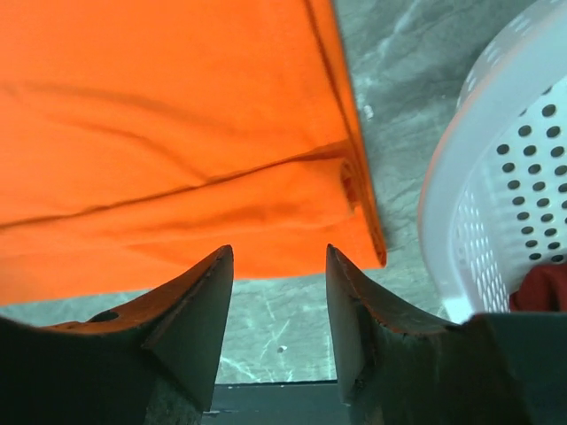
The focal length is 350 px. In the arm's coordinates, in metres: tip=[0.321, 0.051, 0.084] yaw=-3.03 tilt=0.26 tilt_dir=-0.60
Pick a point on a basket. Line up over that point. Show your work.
Basket: pixel (493, 219)
Where the gripper would land: (303, 175)
Offset right in the image ≈ 0.111 m
Offset up in the image ≈ -0.025 m
Image right, in the arm's axes = (cos(yaw), sin(yaw)) = (cos(-3.03), sin(-3.03)) = (-0.994, -0.111)
Image up, in the arm's axes = (-sin(yaw), cos(yaw)) = (0.111, -0.994)
Move = offset right × image right + offset up × image up = 0.111 × (-0.994, -0.111) + (-0.025) × (0.111, -0.994) = (-0.113, 0.013) m
New position = tip + move = (0.321, 0.051) + (-0.113, 0.013) = (0.208, 0.064) m
Length of the move = √((-0.113)² + 0.013²) = 0.114 m
Already lined up (within 0.02 m)? 0.114 ≥ 0.02, so no
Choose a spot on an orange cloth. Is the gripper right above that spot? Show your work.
Orange cloth: pixel (172, 130)
Where the gripper would land: (303, 175)
Offset right in the image ≈ -0.081 m
Offset up in the image ≈ 0.014 m
Image right, in the arm's axes = (cos(yaw), sin(yaw)) = (cos(-3.03), sin(-3.03)) = (-0.994, -0.111)
Image up, in the arm's axes = (-sin(yaw), cos(yaw)) = (0.111, -0.994)
Move = offset right × image right + offset up × image up = -0.081 × (-0.994, -0.111) + 0.014 × (0.111, -0.994) = (0.082, -0.005) m
New position = tip + move = (0.321, 0.051) + (0.082, -0.005) = (0.403, 0.046) m
Length of the move = √(0.082² + (-0.005)²) = 0.082 m
Lined up (within 0.02 m)? 0.082 ≥ 0.02, so no
